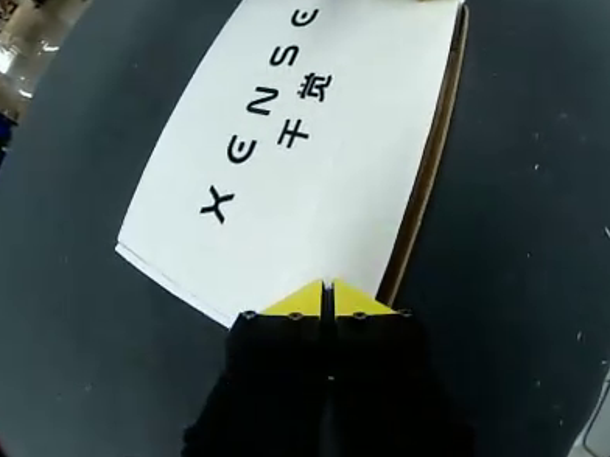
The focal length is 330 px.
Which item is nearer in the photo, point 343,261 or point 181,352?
point 343,261

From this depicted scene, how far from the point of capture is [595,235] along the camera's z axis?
12.3 cm

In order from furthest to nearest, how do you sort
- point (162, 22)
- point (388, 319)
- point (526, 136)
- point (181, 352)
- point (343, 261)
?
1. point (162, 22)
2. point (181, 352)
3. point (526, 136)
4. point (343, 261)
5. point (388, 319)

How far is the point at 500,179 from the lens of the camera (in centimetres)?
14.5

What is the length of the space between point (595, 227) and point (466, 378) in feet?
0.338

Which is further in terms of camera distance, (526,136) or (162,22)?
(162,22)

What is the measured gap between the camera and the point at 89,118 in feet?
0.849

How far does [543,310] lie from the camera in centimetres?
12.8

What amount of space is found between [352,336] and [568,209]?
0.135 metres

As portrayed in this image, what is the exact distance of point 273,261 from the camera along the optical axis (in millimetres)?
128

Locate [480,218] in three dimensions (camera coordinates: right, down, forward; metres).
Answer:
(0.086, -0.002, 0.146)

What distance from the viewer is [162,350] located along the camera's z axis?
0.619ft

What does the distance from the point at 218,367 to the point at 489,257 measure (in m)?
0.157

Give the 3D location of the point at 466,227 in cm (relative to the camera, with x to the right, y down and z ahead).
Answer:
(7.8, 0.2, 14.8)

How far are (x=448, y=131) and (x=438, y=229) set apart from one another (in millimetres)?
54

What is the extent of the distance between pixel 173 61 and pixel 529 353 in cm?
31.7

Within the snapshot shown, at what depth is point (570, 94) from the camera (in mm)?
135

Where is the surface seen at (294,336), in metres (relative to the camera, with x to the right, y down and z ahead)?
(-0.003, 0.029, 0.083)

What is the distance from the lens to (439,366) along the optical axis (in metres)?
0.141

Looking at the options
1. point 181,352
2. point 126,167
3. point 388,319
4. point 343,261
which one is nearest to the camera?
point 388,319

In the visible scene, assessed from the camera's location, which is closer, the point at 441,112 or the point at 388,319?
the point at 388,319

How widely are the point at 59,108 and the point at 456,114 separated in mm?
405

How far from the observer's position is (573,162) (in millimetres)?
132
